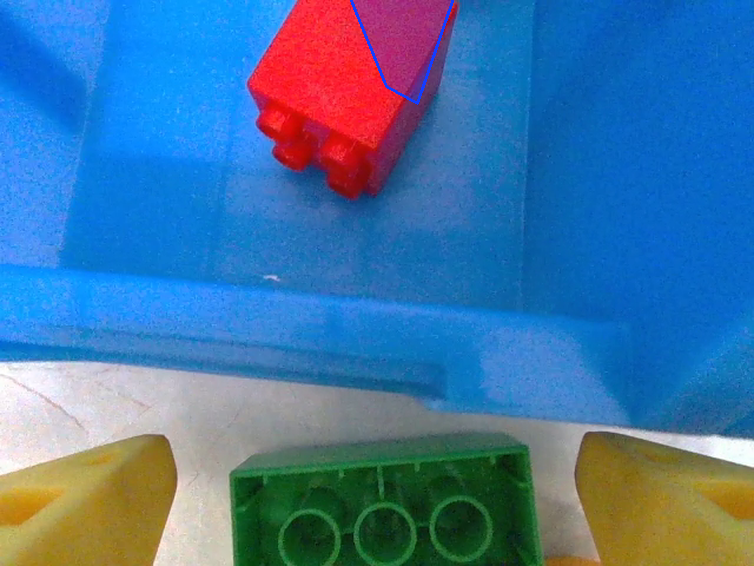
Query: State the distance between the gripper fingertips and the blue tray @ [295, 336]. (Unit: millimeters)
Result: about 38 mm
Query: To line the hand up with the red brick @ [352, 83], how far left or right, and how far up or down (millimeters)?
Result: left: 4 mm / up: 68 mm
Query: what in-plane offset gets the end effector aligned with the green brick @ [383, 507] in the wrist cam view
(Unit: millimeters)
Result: right: 2 mm / down: 12 mm
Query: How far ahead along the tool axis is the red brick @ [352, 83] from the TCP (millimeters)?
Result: about 38 mm
